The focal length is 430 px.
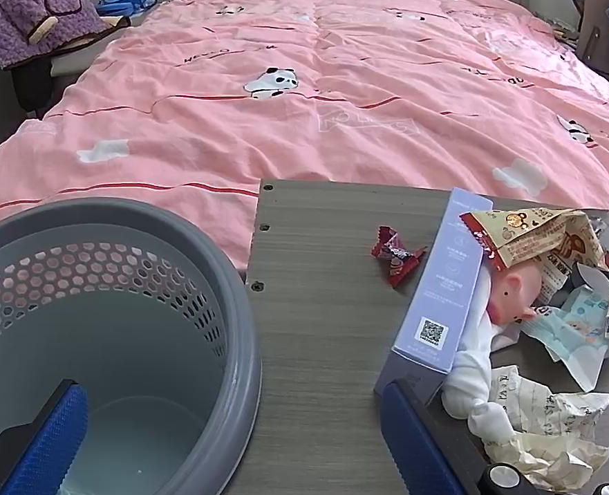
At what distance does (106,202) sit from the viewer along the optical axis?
283mm

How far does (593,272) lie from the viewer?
0.269 metres

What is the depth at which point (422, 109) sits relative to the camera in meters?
0.604

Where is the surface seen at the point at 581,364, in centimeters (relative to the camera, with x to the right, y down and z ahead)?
(16.7, 6.3, 20.6)

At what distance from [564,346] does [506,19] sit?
66.33 inches

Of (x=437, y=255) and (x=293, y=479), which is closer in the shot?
(x=293, y=479)

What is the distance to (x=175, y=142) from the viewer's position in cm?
51.9

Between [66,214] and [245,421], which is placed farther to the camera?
[66,214]

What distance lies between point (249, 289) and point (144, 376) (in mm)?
211

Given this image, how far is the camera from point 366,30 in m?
1.007

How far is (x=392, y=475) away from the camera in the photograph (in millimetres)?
190

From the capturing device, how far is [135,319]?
34.9cm

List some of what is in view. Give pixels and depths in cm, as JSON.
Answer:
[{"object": "grey wooden table", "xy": [315, 435], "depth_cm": 20.4}, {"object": "grey perforated trash basket", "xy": [122, 348], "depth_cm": 37.4}, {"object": "red candy wrapper", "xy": [398, 255], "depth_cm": 28.2}]

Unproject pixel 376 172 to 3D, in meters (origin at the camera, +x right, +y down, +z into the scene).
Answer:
(0.089, -0.091, 0.511)

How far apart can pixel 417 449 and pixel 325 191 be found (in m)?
0.275

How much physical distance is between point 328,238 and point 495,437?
7.09 inches

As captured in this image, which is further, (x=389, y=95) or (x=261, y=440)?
(x=389, y=95)

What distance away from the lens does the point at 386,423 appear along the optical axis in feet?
0.356
